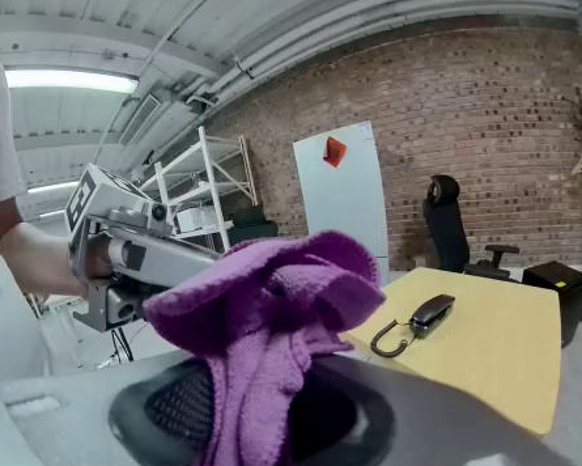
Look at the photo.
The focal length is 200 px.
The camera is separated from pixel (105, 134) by 180.7 centimeters.
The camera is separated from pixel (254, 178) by 225.2 centimeters.
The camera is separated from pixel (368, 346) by 43.6 centimeters.
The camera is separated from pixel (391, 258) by 176.0 centimeters.
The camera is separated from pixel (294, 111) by 187.5 centimeters.
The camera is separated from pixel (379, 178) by 115.3 centimeters.
